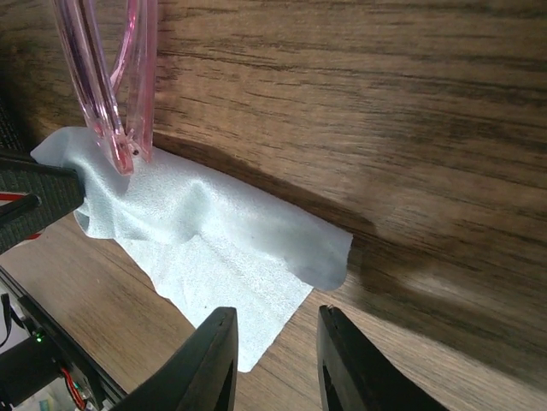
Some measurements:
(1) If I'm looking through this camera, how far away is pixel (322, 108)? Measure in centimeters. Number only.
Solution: 8.4
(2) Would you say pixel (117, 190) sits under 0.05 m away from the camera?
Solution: No
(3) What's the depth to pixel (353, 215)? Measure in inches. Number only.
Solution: 3.5
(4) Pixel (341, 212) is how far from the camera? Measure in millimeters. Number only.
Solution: 92
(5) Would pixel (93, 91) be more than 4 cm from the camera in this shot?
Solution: Yes
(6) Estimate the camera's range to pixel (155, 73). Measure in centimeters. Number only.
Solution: 11.7
